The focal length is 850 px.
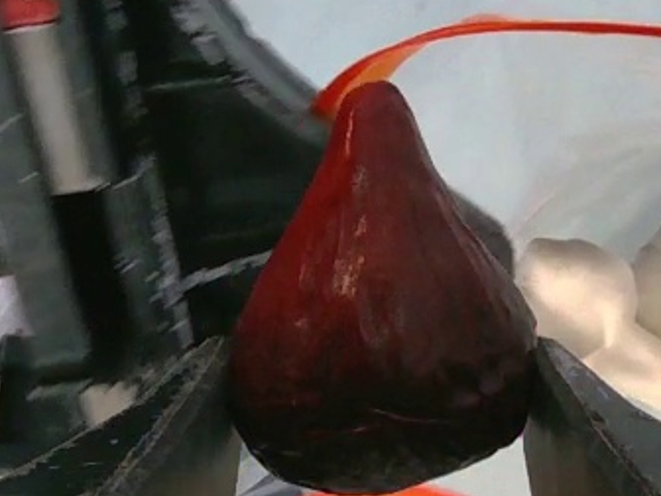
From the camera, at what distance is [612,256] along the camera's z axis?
1.106 feet

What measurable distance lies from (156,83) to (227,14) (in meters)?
0.020

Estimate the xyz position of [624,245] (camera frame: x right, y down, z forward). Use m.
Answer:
(0.143, -0.001, 0.402)

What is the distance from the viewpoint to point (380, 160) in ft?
0.419

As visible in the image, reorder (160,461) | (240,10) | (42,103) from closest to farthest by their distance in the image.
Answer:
(160,461), (42,103), (240,10)

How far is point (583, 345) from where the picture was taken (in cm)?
33.3

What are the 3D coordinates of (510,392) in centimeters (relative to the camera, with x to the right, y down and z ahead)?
(2.7, 2.2, 12.4)

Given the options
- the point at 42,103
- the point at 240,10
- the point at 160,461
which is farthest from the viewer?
the point at 240,10

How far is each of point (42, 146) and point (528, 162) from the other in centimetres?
34.2

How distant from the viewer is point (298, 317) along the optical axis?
124 millimetres

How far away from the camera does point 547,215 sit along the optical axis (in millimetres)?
434

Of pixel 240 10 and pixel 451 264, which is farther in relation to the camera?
pixel 240 10

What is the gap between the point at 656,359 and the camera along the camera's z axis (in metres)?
0.316

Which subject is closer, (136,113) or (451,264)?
(451,264)

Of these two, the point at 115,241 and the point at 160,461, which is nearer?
the point at 160,461

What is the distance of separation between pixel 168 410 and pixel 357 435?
3.0 cm

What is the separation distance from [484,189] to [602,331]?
0.499 ft

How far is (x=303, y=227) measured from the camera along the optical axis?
12.9cm

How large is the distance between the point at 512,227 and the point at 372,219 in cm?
33.5

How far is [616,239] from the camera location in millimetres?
405

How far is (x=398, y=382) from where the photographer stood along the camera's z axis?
0.396 feet

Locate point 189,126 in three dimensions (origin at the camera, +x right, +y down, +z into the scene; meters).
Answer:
(-0.027, -0.024, 0.170)

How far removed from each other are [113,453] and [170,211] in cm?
8.3
